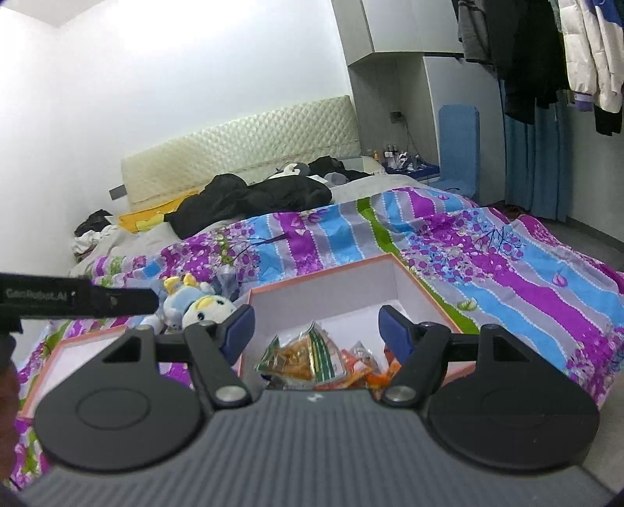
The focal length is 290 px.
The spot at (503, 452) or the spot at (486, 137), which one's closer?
the spot at (503, 452)
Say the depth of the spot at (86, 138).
1.72 m
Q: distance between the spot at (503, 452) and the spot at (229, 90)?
2.30 m
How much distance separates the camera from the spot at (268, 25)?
1.77 m
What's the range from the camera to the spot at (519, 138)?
1.81 m
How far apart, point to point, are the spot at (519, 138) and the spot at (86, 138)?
3.55 m
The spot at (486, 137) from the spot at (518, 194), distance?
0.57 m
